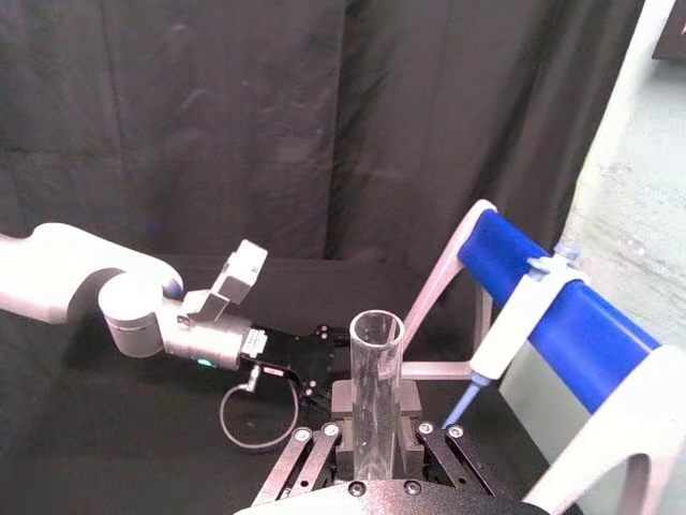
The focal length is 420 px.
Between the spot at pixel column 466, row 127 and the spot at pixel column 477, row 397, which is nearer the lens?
spot at pixel column 477, row 397
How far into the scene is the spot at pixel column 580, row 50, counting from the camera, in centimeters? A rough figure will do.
72
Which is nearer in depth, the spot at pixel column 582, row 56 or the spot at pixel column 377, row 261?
spot at pixel column 582, row 56
